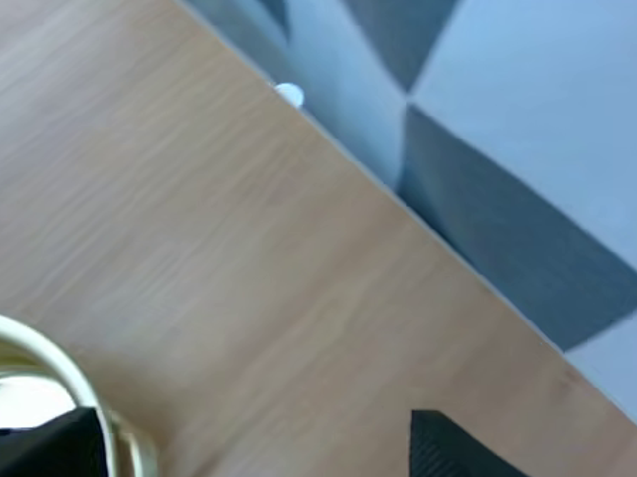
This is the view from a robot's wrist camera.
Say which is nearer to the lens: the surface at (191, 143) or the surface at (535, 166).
It looks like the surface at (535, 166) is nearer.
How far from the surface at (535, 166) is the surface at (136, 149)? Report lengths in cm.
I'd say 23.6 cm.
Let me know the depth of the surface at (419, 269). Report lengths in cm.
Close to 32.9 cm.
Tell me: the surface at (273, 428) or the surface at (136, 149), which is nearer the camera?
Going with the surface at (273, 428).
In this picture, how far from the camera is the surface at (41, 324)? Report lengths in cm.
It's roughly 31.7 cm from the lens.
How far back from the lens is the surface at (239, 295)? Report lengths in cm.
About 32.3 cm from the camera.
